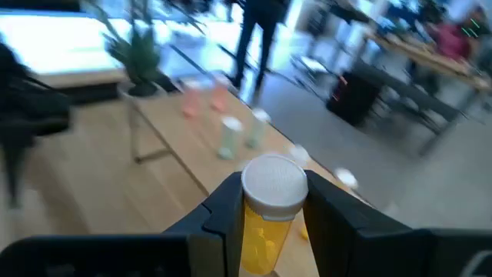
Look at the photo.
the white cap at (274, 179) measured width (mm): 27
